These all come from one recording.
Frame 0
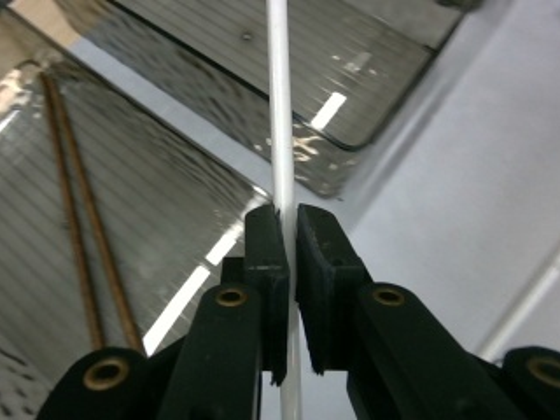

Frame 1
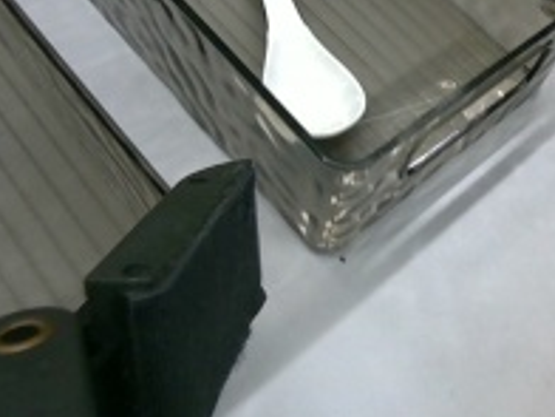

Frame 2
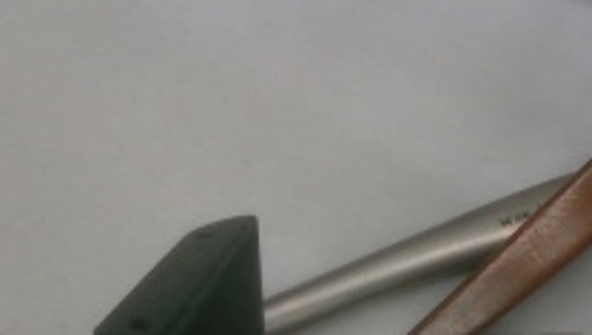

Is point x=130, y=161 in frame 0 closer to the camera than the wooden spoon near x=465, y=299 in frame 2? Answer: No
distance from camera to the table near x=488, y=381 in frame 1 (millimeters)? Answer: 233 millimetres
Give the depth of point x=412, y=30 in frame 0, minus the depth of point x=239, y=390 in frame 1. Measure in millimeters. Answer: 68 millimetres
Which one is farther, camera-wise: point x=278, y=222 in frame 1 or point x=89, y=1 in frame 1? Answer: Point x=89, y=1 in frame 1
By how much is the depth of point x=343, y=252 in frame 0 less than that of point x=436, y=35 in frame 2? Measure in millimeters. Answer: 103 millimetres
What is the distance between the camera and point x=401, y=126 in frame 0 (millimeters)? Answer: 276 millimetres
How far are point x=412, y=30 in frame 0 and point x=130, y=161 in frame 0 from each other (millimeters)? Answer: 236 millimetres
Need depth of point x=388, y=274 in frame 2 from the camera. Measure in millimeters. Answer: 156 millimetres
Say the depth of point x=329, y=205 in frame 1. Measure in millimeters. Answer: 211 millimetres
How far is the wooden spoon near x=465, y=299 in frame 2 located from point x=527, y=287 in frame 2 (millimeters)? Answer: 15 millimetres
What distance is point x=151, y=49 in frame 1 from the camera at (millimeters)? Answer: 273 millimetres
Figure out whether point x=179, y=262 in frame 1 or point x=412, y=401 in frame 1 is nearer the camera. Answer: Point x=179, y=262 in frame 1
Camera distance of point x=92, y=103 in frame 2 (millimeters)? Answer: 206 millimetres
